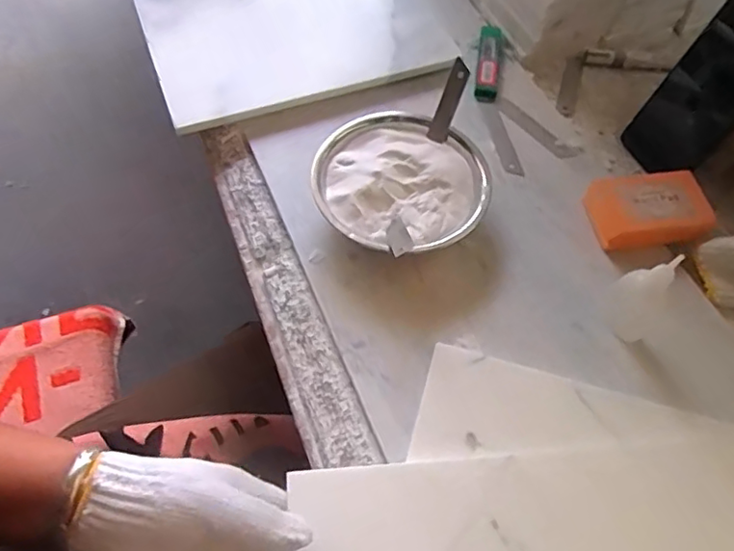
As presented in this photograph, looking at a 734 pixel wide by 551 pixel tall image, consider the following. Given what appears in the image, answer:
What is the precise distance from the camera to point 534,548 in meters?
0.381

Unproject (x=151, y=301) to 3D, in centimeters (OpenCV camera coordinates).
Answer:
(-52.7, 6.5, 144.3)

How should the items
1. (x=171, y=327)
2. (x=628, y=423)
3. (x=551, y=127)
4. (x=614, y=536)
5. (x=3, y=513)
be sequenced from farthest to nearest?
1. (x=171, y=327)
2. (x=551, y=127)
3. (x=628, y=423)
4. (x=614, y=536)
5. (x=3, y=513)

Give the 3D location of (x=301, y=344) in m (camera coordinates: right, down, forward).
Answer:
(-0.054, 0.056, 0.483)

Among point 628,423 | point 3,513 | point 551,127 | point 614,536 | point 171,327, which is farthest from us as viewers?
point 171,327

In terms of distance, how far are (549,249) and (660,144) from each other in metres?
0.174

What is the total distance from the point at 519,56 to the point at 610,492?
1.508 ft

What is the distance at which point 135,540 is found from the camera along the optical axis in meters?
0.346

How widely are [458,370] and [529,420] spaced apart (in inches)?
2.49

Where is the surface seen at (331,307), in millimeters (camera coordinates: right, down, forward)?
(-29, 27, 493)

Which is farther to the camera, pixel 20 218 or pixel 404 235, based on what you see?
pixel 20 218

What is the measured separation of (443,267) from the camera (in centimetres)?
49.9

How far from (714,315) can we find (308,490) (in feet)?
1.198

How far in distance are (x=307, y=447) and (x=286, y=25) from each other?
45.9cm

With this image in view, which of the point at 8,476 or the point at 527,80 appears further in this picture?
the point at 527,80

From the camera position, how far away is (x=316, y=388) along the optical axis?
0.465 metres

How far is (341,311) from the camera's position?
0.489 m

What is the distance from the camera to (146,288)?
57.76 inches

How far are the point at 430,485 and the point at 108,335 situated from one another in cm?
44.0

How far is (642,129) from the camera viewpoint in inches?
22.90

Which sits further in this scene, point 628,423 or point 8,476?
point 628,423

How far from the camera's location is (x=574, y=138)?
1.976 ft

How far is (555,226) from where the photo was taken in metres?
0.521
